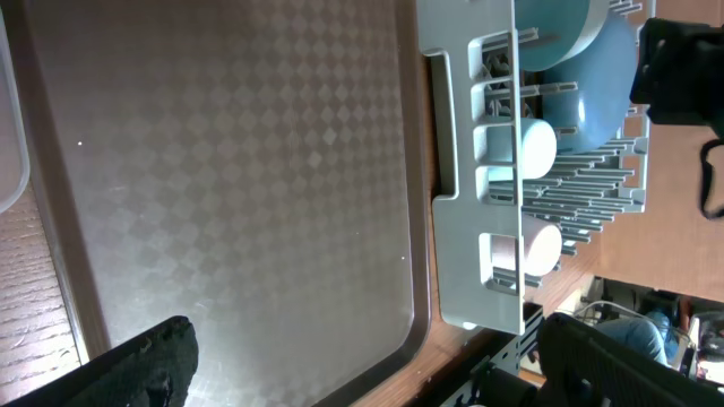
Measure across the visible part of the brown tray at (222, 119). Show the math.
True size: about 31.1 cm
Edges: (39, 202), (425, 202)
Apparent size = 425 - 39 = 386 px
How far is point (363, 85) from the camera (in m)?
0.332
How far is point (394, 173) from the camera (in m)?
0.369
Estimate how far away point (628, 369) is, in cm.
6.5
